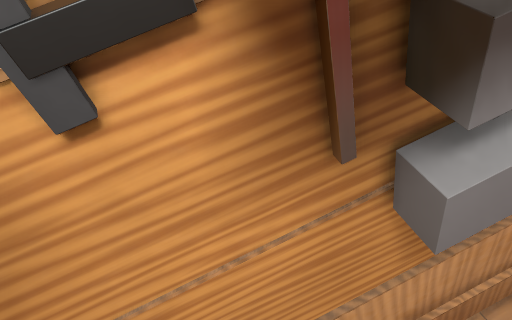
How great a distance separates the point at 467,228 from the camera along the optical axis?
706 millimetres

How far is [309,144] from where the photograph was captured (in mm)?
626

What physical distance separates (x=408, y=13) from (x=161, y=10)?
1.150ft

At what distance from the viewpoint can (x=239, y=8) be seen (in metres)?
0.439

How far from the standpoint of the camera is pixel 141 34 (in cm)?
41.5

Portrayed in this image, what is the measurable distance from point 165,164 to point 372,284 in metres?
0.795

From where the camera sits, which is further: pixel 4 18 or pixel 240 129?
pixel 240 129

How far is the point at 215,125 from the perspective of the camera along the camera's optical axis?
529 mm

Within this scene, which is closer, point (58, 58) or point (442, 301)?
point (58, 58)

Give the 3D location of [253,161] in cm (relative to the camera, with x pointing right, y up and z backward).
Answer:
(-0.4, -0.2, -60.1)

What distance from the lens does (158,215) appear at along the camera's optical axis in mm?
595

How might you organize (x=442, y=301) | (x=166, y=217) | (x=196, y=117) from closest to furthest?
1. (x=196, y=117)
2. (x=166, y=217)
3. (x=442, y=301)

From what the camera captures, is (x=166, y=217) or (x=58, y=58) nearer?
(x=58, y=58)

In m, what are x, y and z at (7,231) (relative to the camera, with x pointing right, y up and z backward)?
(-0.329, -0.095, -0.507)

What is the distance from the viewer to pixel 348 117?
0.577 metres

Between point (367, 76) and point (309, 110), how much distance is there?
0.337ft

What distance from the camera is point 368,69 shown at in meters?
0.573

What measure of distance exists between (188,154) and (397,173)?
40.9 centimetres

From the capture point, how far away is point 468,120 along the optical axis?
494 millimetres

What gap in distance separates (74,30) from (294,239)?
1.870 feet

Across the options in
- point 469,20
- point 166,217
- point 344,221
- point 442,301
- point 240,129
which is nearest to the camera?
point 469,20

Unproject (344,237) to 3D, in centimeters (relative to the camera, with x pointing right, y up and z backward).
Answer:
(19.9, -17.4, -85.9)

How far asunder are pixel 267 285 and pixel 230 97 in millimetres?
511
